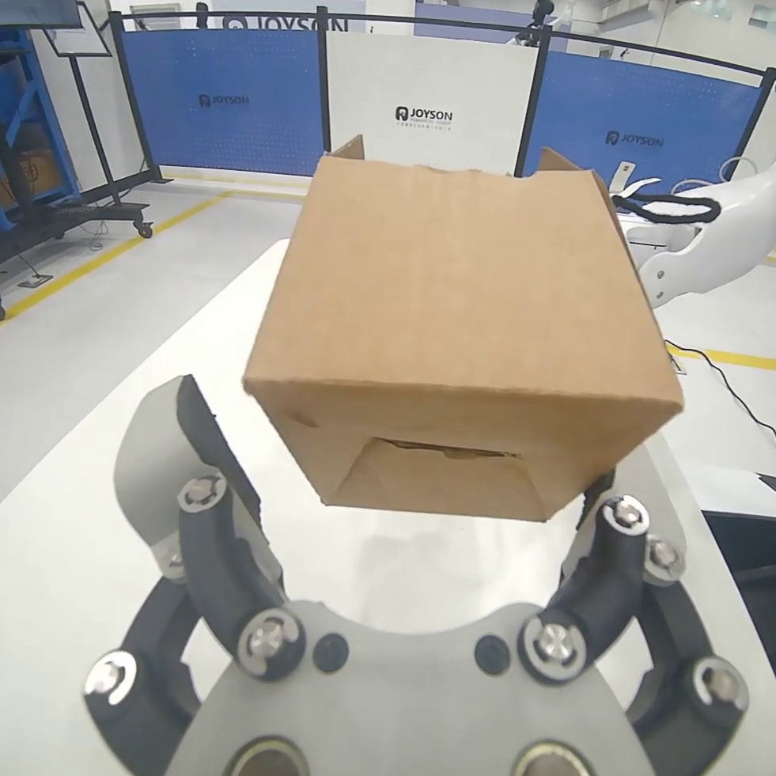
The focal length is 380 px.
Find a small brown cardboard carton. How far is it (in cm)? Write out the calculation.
Pixel: (459, 341)
Opposite edges: (265, 314), (663, 344)
Span in pixels = sqrt((663 - 265)^2 + (344 - 314)^2) = 399 px
Actual span ≈ 8.0 cm
Depth = focal length * actual span / span in pixels = 380 * 8.0 / 399 = 7.6 cm
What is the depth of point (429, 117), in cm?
261.9
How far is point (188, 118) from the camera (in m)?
2.802
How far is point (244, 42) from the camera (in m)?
2.440
